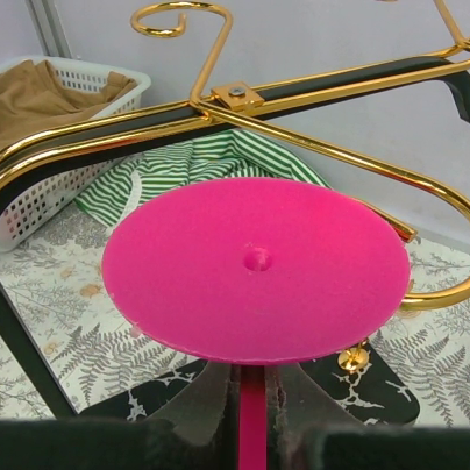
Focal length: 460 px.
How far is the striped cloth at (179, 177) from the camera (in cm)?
61.7
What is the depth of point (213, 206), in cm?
12.8
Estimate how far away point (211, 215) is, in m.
0.125
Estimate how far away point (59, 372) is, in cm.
43.0
